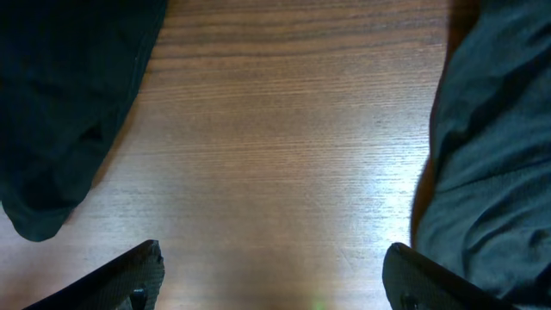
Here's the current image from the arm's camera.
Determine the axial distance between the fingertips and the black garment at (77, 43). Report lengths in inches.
~5.9in

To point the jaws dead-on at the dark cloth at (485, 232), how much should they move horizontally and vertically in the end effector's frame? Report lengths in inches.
6.9in to the right, 3.3in down

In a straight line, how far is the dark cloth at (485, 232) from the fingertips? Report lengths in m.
~0.224m

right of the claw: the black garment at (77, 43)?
no

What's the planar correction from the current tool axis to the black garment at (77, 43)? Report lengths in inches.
5.8in to the left, 2.4in up

